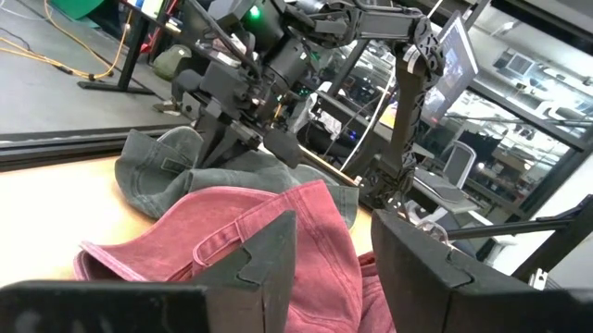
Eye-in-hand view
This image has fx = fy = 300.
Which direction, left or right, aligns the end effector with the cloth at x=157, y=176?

left

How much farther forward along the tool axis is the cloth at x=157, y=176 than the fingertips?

about 10.0 in

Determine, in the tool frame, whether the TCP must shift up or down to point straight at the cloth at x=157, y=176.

down

